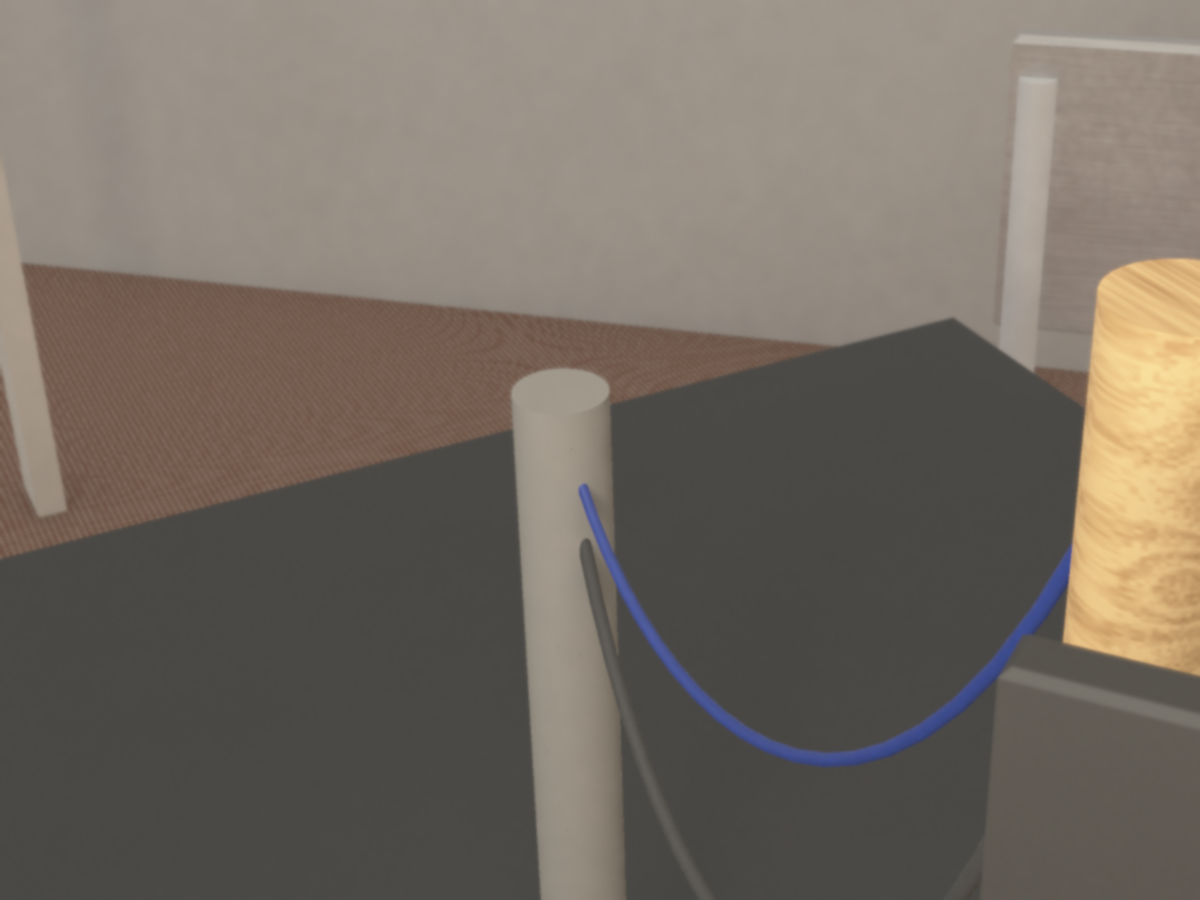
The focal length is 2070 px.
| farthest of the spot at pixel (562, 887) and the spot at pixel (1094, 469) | spot at pixel (562, 887) |
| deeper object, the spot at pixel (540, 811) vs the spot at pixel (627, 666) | spot at pixel (627, 666) |
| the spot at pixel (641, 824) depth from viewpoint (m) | 0.850 |
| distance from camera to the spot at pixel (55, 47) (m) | 3.063 |
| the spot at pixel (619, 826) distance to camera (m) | 0.641 |
